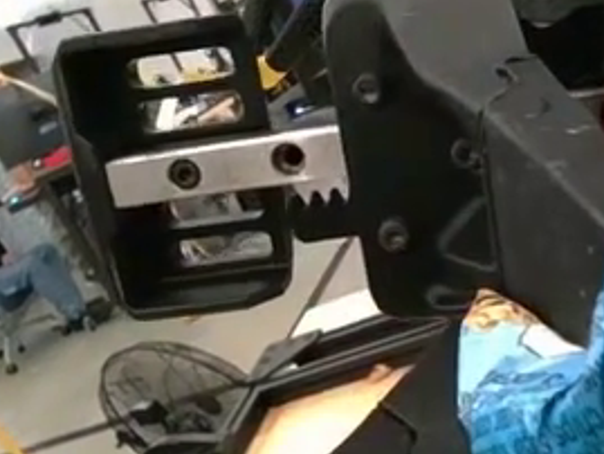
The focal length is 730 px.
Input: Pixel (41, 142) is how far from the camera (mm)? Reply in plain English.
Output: In this image, the depth of pixel (41, 142) is roughly 4736 mm.
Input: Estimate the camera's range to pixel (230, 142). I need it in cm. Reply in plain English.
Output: In camera coordinates, pixel (230, 142) has a depth of 14.2 cm.
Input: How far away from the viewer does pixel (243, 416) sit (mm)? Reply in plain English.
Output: The distance between the lens and pixel (243, 416) is 630 mm.
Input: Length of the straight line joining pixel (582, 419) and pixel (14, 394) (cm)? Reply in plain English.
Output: Pixel (582, 419) and pixel (14, 394) are 479.8 cm apart.
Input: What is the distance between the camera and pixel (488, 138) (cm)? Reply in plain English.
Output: The depth of pixel (488, 138) is 9.9 cm.
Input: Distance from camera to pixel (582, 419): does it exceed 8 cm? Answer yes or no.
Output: No.
